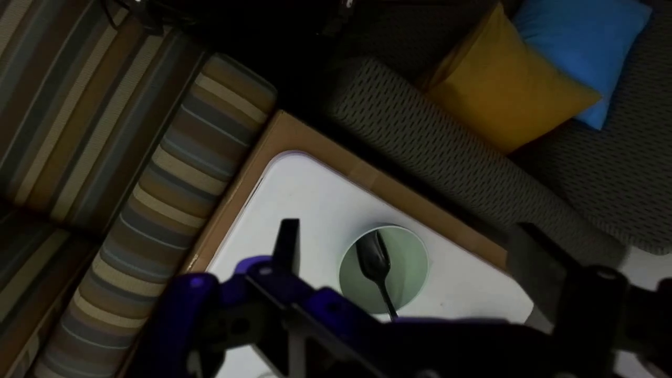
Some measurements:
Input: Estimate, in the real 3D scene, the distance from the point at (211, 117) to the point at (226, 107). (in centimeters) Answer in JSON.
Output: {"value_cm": 2.9}
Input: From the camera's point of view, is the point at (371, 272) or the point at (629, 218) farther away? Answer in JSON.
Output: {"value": "point at (629, 218)"}
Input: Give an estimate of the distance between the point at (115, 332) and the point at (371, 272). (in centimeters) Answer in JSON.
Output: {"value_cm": 44.6}
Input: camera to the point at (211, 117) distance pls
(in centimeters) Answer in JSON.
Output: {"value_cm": 61.6}
